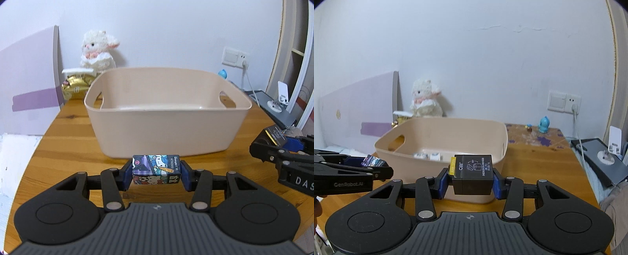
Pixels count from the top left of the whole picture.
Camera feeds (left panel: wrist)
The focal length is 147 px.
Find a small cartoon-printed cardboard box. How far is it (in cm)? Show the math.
Position in the image: (156, 169)
Edge pixels: (156, 154), (156, 184)
Apparent size = 184 - 154 = 30 px
Physical size ≈ 3.0 cm
Depth = focal length × physical size / apparent size = 147 × 3.0 / 30 = 14.7 cm
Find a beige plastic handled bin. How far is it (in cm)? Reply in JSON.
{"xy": [166, 109], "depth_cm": 18.9}
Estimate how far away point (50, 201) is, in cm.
5.2
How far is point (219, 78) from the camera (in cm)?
33.6
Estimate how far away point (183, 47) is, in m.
0.575
